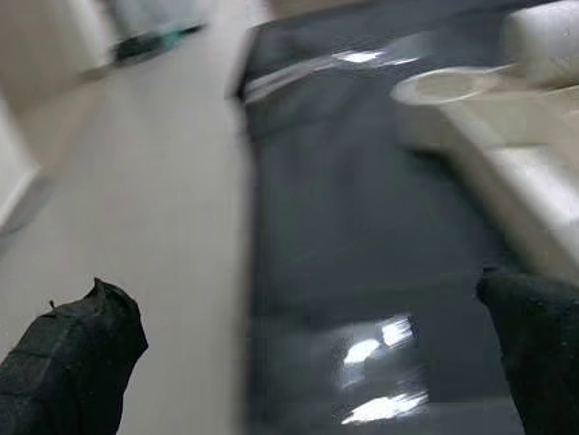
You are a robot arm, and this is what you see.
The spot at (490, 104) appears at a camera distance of 32 cm.
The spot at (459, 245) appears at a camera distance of 27 cm.
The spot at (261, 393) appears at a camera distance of 22 cm.
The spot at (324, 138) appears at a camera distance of 40 cm.
